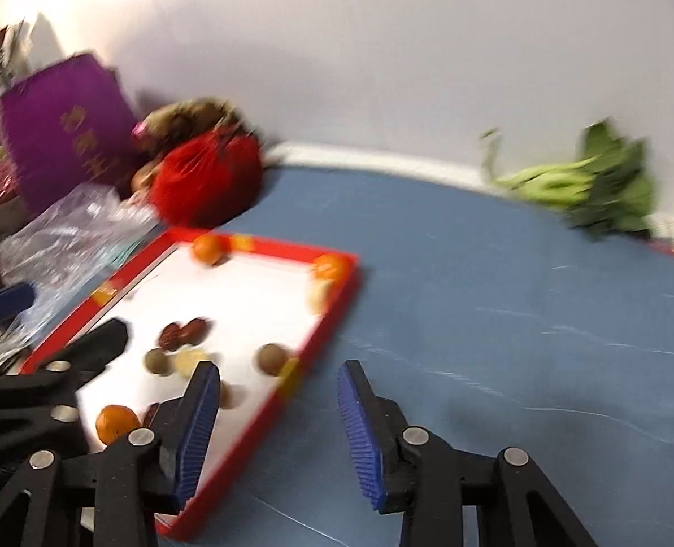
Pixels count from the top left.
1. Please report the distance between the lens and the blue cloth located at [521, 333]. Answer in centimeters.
24.5 cm
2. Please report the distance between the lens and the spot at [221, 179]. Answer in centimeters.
41.1 cm
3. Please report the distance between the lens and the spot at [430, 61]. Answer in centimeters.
35.3 cm
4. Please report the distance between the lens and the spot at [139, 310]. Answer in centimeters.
33.2 cm
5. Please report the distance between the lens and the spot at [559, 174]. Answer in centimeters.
32.7 cm
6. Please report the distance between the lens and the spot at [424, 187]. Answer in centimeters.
40.6 cm
